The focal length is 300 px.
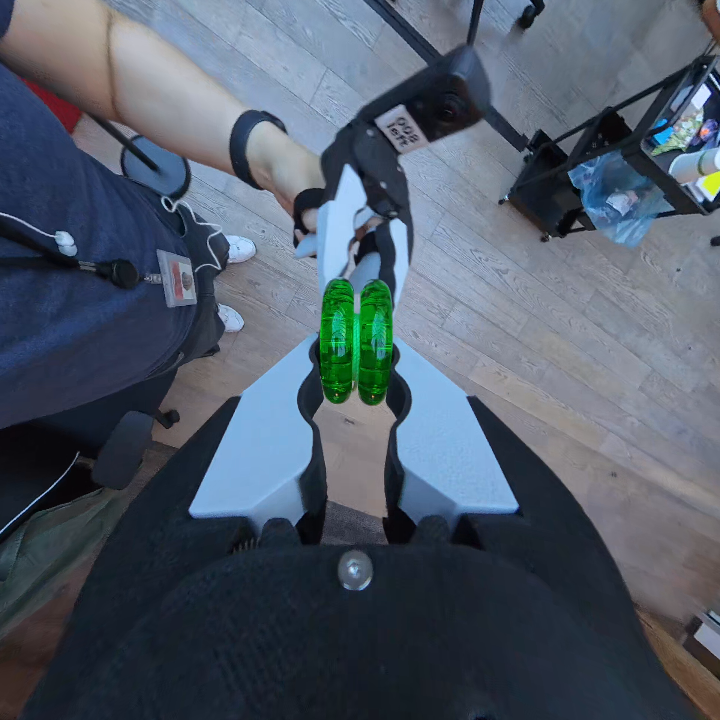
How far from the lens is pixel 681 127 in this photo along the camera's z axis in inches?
34.89

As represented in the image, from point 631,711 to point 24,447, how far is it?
3.688 ft

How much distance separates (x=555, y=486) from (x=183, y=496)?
8.2 centimetres

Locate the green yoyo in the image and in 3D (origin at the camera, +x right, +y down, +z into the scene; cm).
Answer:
[355, 342], at (-0.2, -0.7, 11.7)

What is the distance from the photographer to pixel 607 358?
6.274 ft

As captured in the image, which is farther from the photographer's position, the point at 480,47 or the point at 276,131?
the point at 480,47

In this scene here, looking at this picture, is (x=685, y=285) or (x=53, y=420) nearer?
(x=53, y=420)

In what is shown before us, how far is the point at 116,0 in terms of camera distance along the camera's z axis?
3.547 ft

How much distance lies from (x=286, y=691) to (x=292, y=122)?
5.377ft

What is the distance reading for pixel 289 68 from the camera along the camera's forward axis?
122.8cm

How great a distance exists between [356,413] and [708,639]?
4084 millimetres

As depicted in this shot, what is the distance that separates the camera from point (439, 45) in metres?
1.316

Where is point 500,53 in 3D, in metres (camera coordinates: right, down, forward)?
(0.639, -1.389, 1.370)

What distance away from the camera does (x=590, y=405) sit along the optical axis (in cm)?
197.7

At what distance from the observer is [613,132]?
1.156 meters

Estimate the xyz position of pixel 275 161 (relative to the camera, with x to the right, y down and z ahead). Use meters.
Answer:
(-0.078, -0.185, 0.281)

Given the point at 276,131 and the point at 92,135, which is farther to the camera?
the point at 92,135

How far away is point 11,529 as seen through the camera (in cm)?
67.8
